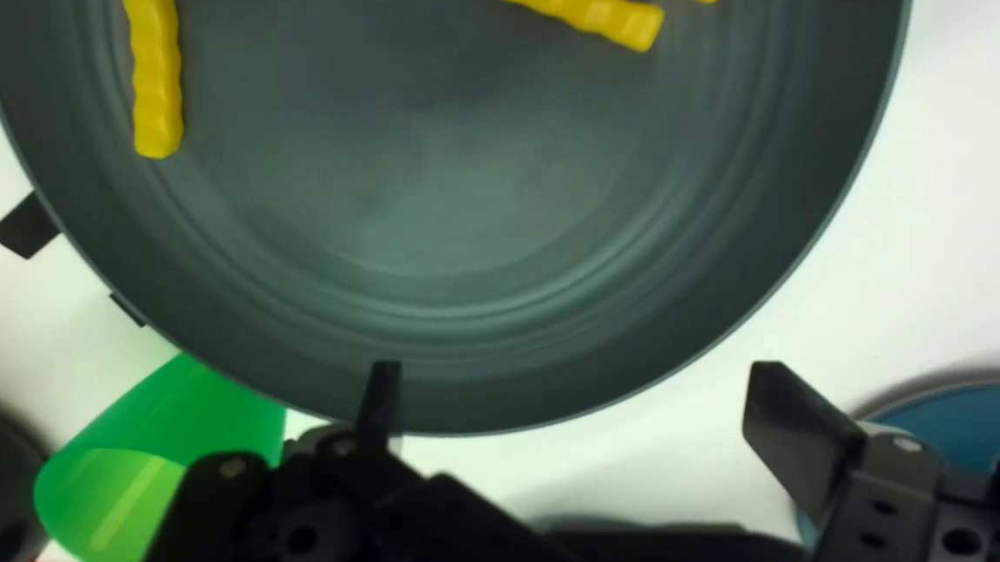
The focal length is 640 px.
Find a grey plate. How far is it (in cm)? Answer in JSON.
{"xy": [428, 205], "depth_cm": 23.0}
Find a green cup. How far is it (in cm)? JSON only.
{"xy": [228, 404], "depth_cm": 24.1}
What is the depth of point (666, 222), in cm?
22.0
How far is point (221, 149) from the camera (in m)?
0.23
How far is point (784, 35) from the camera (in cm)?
18.6
